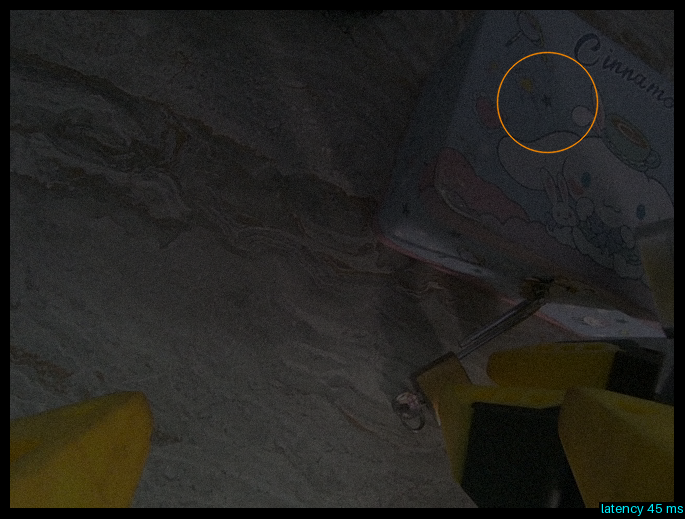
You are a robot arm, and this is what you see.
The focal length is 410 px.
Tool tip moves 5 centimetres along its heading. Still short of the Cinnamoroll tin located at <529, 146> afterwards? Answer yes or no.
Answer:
yes
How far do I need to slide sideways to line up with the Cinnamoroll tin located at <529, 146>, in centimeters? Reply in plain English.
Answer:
About 7.7 centimetres to the right, I think.
